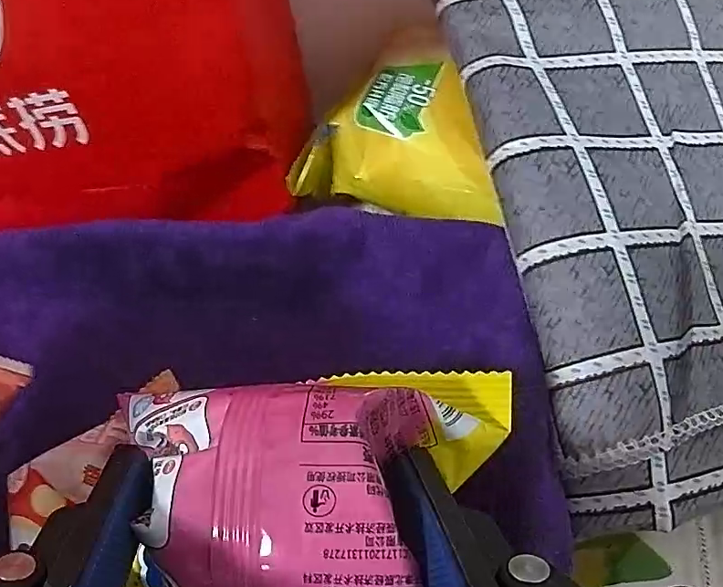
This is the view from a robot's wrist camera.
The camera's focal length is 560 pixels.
If you stretched a string from pixel (181, 344) straight to pixel (471, 546), how long would it be, in cm? No need to be exact.
Answer: 16
As seen in the photo, which lies farther from the camera: pixel (75, 183) or pixel (471, 546)?
Answer: pixel (75, 183)
Tell me which of pixel (600, 163) and pixel (252, 537) is more distant from the lens.
Answer: pixel (600, 163)
Determine the additional camera distance of pixel (181, 344) over pixel (573, 266). (Unit: cm) No need to be exact.
Answer: 4
